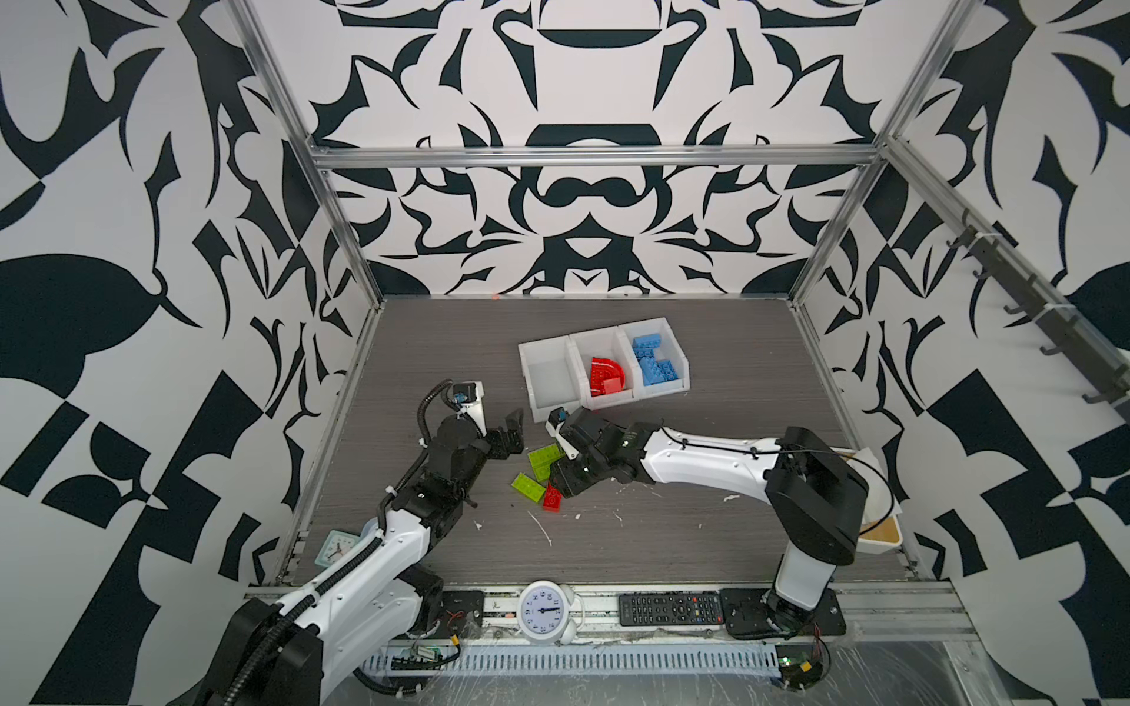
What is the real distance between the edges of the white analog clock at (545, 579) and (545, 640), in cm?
8.6
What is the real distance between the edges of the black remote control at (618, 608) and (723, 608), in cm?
18.0
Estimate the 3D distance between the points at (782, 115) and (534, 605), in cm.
104.0
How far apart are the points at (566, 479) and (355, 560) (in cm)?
35.4
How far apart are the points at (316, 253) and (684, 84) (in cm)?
86.7
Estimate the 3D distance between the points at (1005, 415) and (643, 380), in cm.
59.7
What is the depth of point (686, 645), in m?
0.731
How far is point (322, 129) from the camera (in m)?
0.925
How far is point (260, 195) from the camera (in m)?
0.834
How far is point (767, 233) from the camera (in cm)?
115.2
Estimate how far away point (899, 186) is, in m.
0.883
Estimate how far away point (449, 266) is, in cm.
120.4
